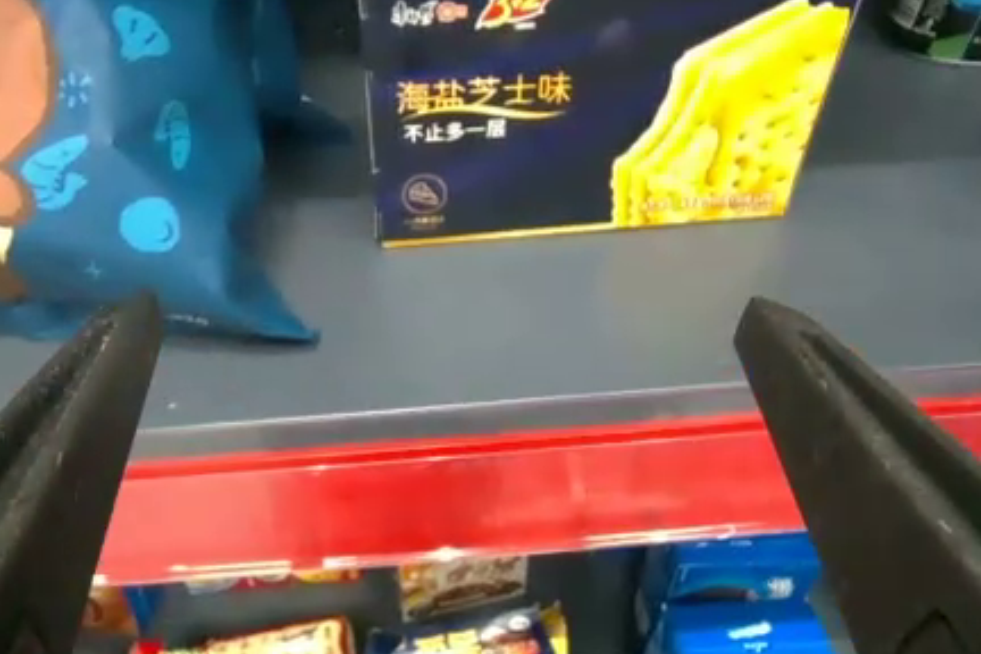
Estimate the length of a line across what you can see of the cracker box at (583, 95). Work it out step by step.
Physical size ≈ 16.5 cm
Edge pixels: (366, 95), (827, 95)
Size in pixels = 827 − 366 = 461 px
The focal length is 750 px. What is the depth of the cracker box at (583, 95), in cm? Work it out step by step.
Distance from the camera = focal length × physical size / size in pixels = 750 × 16.5 / 461 = 26.8 cm
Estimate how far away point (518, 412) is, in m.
0.237
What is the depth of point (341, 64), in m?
0.413
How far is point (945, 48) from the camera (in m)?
0.394
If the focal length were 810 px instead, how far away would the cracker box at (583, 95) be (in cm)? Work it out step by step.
Distance from the camera = focal length × physical size / size in pixels = 810 × 16.5 / 461 = 29.0 cm
